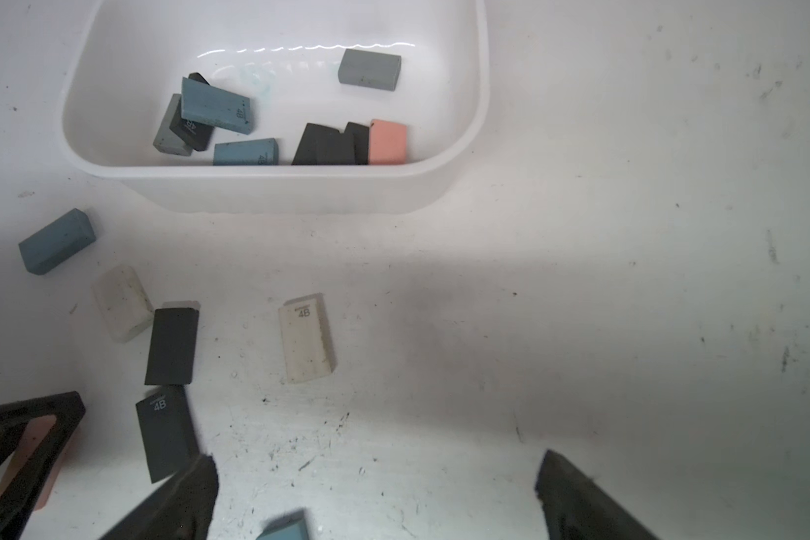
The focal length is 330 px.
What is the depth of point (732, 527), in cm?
16.9
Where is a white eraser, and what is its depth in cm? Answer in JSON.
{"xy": [125, 308], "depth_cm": 21.5}
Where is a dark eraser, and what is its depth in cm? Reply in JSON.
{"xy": [172, 352], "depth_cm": 20.6}
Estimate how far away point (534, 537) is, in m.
0.174
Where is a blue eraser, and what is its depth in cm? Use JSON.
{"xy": [66, 234], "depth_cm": 23.4}
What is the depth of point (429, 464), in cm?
18.7
